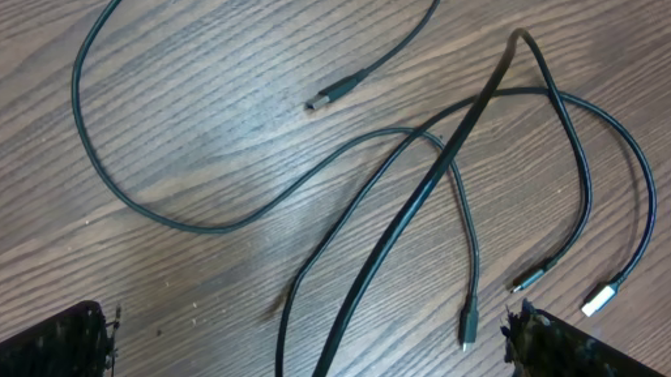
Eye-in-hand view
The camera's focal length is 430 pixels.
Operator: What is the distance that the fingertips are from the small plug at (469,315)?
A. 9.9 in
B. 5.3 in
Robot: A
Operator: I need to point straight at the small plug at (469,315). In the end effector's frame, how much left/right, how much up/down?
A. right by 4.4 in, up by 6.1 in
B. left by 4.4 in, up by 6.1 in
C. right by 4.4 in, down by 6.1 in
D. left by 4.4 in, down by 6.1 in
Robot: C
